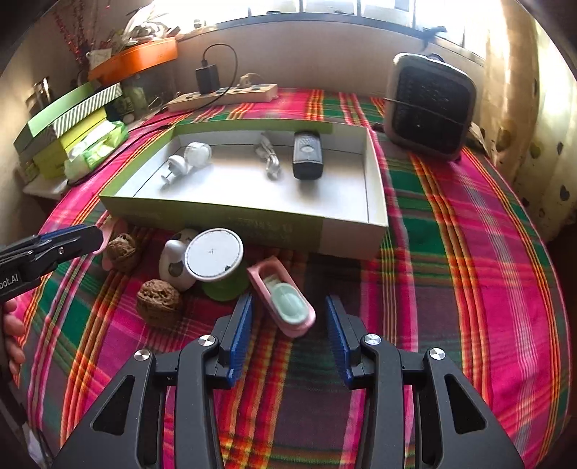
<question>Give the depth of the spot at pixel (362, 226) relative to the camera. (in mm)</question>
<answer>118 millimeters.</answer>
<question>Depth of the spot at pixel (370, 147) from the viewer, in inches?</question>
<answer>7.0 inches.</answer>
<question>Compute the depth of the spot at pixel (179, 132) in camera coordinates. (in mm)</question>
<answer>244 millimeters.</answer>
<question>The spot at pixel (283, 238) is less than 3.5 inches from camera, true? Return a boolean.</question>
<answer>False</answer>
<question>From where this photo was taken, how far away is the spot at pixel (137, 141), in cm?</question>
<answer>31.0 centimeters.</answer>
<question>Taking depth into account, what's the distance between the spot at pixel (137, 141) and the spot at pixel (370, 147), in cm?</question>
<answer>38.6 centimeters.</answer>
